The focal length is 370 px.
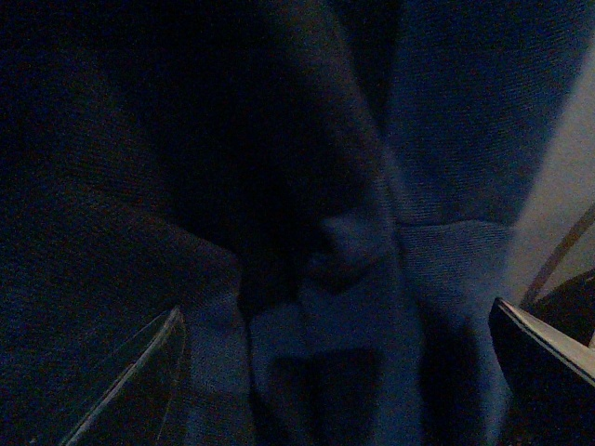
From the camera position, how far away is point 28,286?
8.2cm

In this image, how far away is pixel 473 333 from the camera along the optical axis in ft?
0.377

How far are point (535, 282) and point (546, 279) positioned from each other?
0.033ft

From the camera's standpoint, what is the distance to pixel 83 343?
92 mm

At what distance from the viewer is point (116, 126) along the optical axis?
8.7 cm

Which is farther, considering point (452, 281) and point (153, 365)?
point (452, 281)

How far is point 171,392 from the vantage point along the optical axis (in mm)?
94

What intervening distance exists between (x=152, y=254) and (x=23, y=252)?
0.027m

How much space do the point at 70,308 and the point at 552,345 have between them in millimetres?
110

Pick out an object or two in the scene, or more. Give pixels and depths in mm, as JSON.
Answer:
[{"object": "clothes", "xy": [438, 139], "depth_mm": 95}]

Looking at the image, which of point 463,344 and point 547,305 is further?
point 547,305

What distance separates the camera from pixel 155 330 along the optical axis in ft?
0.291

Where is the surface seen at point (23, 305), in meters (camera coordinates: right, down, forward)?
(-0.062, 0.018, 0.083)

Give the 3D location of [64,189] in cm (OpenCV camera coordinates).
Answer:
(-5.2, -0.9, 8.2)

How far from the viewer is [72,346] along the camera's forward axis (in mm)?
90

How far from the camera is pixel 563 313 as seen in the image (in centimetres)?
37.9

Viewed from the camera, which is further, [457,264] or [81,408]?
[457,264]
